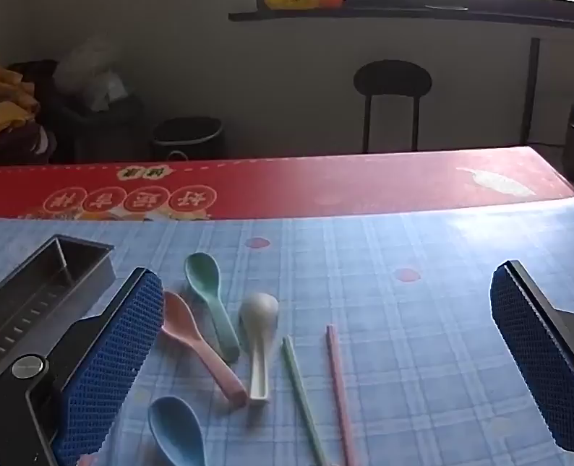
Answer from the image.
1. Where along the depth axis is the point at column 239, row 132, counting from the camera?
1.462 m.
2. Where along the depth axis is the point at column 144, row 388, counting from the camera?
0.355 m.
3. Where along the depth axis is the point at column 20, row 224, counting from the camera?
0.593 m.
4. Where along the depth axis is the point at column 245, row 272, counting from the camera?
0.494 m.
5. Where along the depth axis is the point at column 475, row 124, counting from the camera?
1.442 m.
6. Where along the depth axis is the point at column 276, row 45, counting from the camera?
1.321 m.
